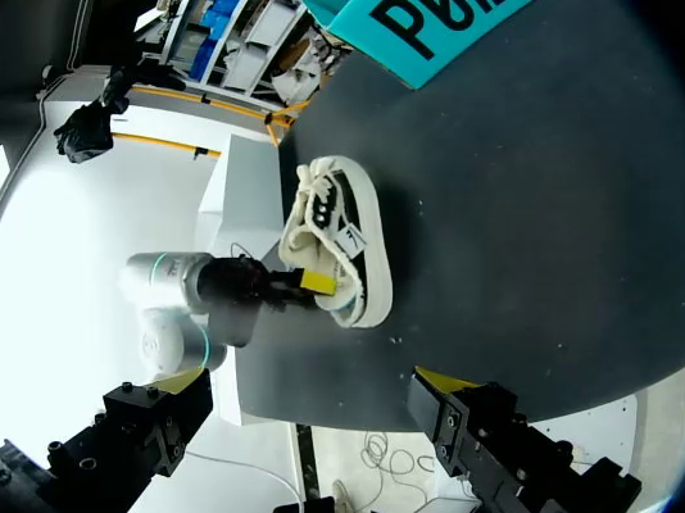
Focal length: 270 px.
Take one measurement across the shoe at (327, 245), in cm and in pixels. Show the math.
Real size ~ 13.2 cm
Opposite edges: (280, 253), (383, 236)
Size in the image = sqrt((383 - 280)**2 + (253 - 236)**2) = 104 px
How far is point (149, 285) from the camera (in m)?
0.372
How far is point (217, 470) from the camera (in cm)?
129.8
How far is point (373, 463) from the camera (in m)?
1.171
